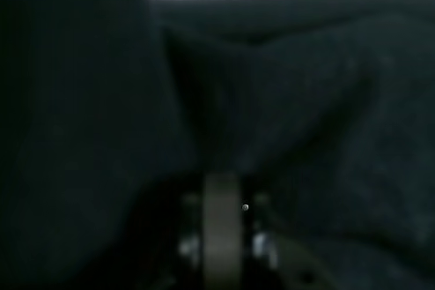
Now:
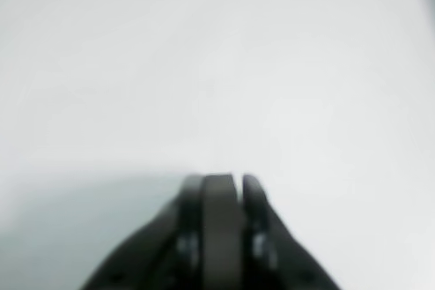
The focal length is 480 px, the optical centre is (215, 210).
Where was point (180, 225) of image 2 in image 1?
on the gripper
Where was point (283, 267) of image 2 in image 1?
on the gripper
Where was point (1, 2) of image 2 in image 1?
out of view
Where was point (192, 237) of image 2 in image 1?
on the gripper
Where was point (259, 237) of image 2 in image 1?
on the gripper
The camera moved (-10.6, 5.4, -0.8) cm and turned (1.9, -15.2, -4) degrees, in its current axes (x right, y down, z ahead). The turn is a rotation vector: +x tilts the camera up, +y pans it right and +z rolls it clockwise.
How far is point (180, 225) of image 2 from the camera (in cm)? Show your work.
Match in image 1: it moves with the camera, so can't triangulate
Estimated depth ≈ 9.8 cm
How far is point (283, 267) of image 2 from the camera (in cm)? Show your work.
Match in image 1: it moves with the camera, so can't triangulate
Estimated depth ≈ 8.7 cm
